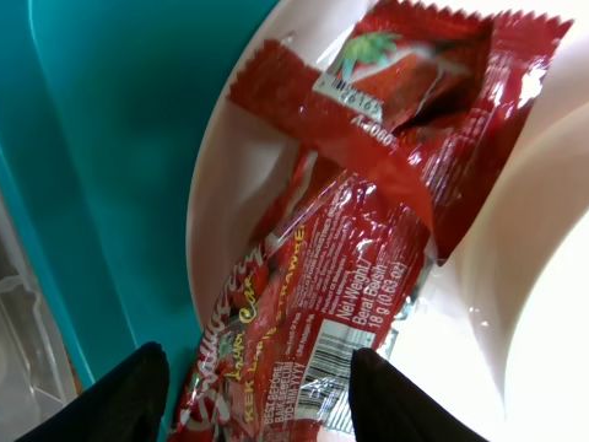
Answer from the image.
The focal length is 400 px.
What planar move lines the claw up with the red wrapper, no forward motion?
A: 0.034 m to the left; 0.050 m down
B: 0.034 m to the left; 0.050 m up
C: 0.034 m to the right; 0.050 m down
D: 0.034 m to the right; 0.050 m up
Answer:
D
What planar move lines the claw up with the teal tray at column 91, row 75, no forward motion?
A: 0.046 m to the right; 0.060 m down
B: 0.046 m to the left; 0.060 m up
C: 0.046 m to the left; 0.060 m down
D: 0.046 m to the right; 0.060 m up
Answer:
B
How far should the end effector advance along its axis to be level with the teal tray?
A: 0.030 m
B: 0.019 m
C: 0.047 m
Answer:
C
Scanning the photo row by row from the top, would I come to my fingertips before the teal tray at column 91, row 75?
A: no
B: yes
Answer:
A
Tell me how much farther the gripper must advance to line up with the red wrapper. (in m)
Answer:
0.013 m
